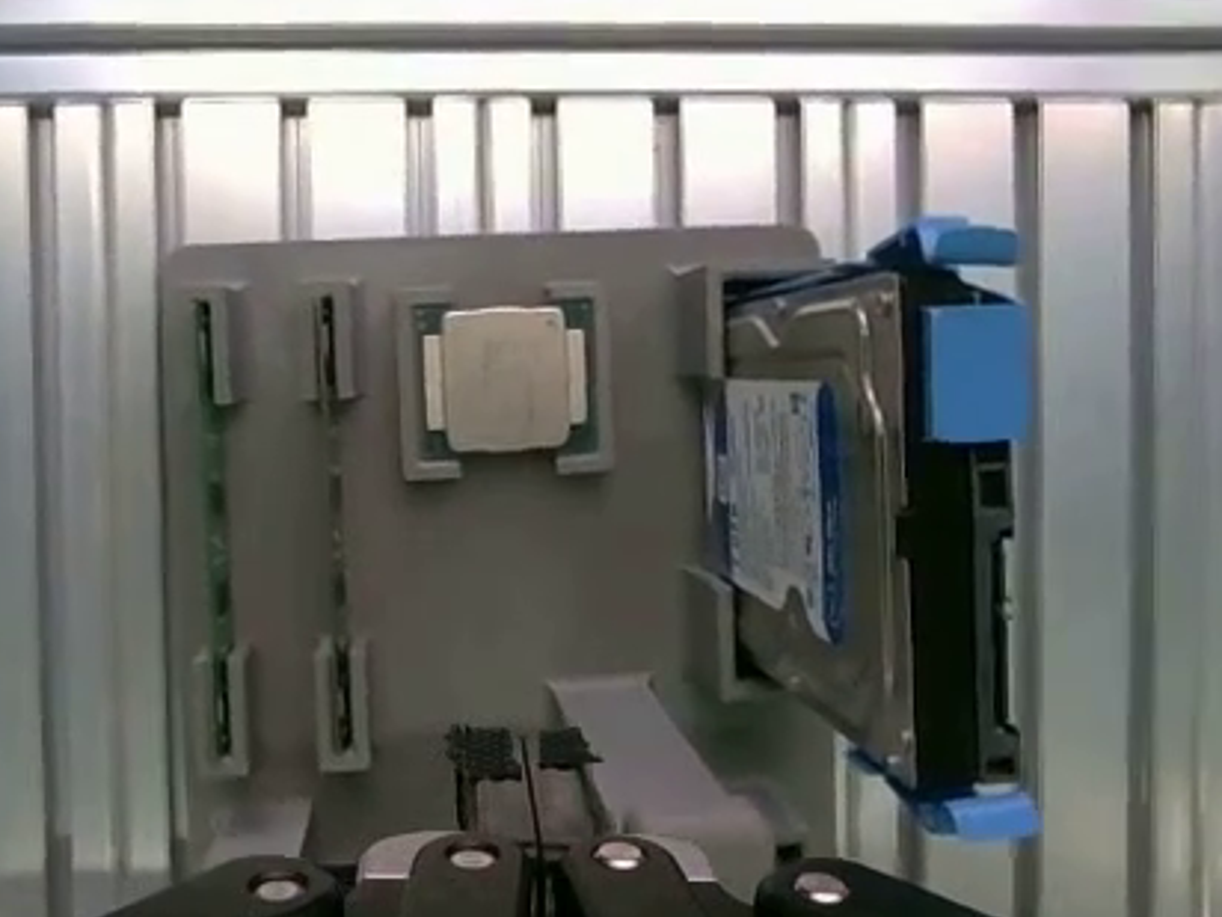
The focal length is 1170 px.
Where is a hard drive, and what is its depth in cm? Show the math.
Pixel: (867, 413)
Opposite edges: (864, 760), (868, 261)
Apparent size = sqrt((868 - 864)^2 + (760 - 261)^2) = 499 px
Actual size ≈ 10.5 cm
Distance = focal length * actual size / apparent size = 1170 * 10.5 / 499 = 24.6 cm
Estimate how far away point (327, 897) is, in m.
0.099
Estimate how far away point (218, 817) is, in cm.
36.3
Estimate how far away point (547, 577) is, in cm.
37.0
